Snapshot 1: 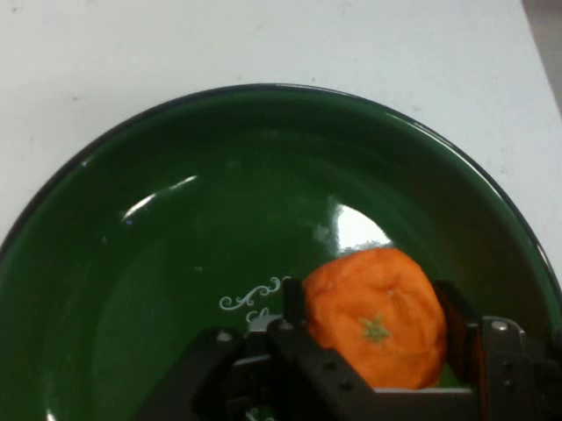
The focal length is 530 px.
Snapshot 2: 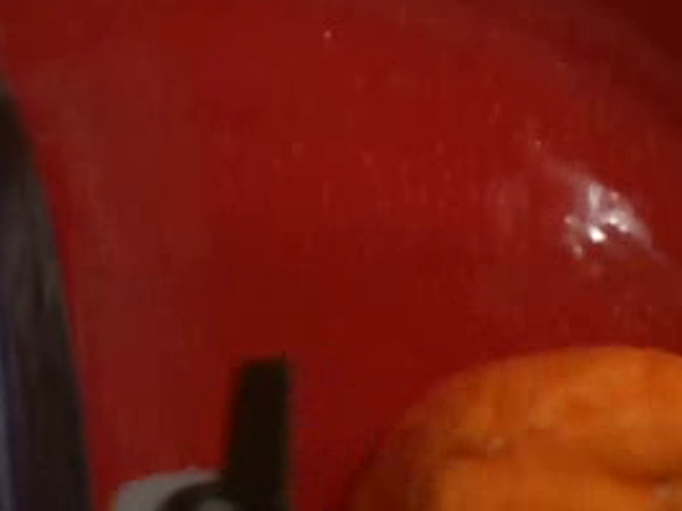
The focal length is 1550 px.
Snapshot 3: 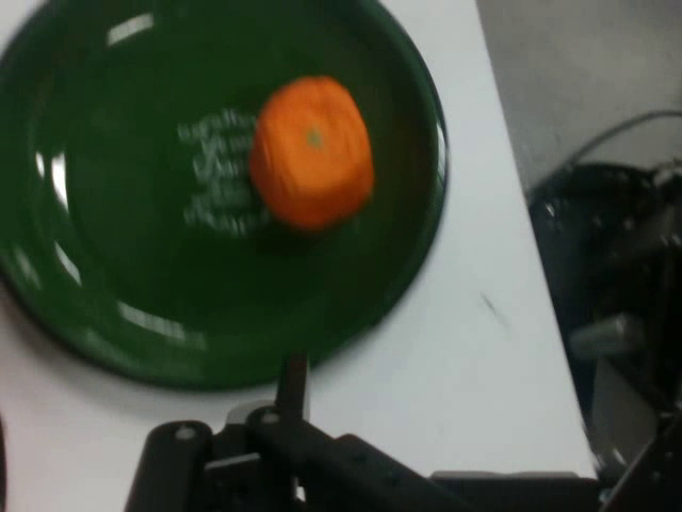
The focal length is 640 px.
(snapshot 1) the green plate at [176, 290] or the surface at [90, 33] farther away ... surface at [90, 33]
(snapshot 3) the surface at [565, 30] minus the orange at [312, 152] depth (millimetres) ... 929
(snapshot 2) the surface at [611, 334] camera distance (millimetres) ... 244
